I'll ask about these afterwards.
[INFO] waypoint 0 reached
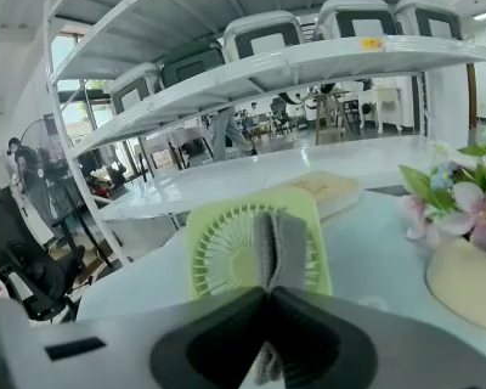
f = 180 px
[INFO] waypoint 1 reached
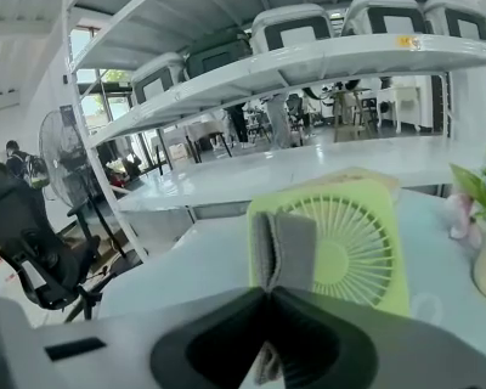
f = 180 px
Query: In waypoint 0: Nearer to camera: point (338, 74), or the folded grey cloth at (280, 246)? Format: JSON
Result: {"result": "folded grey cloth at (280, 246)"}
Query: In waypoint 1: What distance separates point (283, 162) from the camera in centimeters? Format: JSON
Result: {"result_cm": 82.8}
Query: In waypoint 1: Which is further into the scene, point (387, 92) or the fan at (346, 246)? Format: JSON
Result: {"result": "point (387, 92)"}
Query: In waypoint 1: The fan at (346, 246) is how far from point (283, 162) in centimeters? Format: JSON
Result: {"result_cm": 73.3}
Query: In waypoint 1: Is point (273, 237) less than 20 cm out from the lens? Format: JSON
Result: {"result": true}
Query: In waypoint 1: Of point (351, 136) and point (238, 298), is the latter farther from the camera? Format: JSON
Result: {"result": false}
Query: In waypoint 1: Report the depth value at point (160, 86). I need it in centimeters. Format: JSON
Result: {"result_cm": 75.0}
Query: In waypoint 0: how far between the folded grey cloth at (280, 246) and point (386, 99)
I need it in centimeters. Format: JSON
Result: {"result_cm": 363.0}
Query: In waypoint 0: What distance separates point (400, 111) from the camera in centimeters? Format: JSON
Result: {"result_cm": 231.3}
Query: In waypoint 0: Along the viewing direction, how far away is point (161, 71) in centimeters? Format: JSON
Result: {"result_cm": 70.4}
